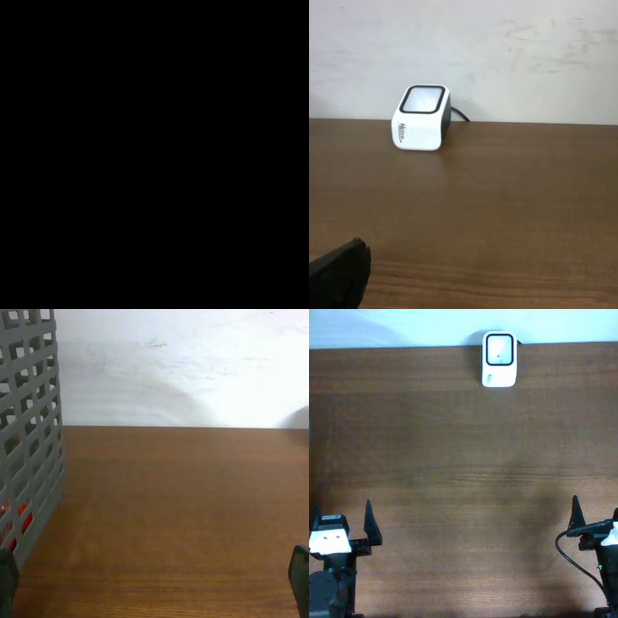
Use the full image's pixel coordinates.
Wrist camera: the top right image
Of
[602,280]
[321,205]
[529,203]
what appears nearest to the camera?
[602,280]

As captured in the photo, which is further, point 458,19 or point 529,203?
point 458,19

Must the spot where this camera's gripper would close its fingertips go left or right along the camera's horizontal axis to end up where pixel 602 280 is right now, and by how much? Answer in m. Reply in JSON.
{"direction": "right", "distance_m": 0.125}

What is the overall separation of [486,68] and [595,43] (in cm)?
22.3

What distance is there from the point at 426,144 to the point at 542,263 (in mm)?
303

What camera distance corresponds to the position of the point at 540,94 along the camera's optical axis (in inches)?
22.95

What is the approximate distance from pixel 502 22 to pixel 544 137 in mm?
237

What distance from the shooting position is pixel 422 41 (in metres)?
0.573

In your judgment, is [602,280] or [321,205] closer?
[602,280]

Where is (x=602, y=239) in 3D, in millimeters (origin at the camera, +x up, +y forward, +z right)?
(-99, 304, 161)

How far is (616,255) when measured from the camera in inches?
11.20

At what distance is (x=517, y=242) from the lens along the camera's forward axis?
31.4 centimetres

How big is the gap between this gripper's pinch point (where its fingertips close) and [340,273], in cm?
4.8

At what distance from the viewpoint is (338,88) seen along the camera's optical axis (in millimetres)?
655

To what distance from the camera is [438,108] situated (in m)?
0.516

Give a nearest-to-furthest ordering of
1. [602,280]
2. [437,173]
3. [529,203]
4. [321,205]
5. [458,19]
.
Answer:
[602,280] → [529,203] → [321,205] → [437,173] → [458,19]

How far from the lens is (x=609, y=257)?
0.283 meters

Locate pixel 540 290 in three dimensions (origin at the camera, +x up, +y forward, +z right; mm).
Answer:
(-130, 259, 75)

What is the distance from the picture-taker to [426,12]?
0.544 meters

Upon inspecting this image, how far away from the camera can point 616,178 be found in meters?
0.409

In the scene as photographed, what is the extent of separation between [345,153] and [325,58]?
234 millimetres

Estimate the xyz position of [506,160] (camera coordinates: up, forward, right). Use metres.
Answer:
(-0.010, 0.478, 0.076)

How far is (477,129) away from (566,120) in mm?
203

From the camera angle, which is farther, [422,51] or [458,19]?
[422,51]

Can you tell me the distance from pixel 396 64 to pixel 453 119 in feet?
0.543

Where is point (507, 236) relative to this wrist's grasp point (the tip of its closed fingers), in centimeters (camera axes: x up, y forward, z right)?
(-6.2, 22.9, 4.0)

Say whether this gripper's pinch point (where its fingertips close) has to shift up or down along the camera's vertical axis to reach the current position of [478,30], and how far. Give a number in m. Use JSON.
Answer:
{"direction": "up", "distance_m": 0.277}
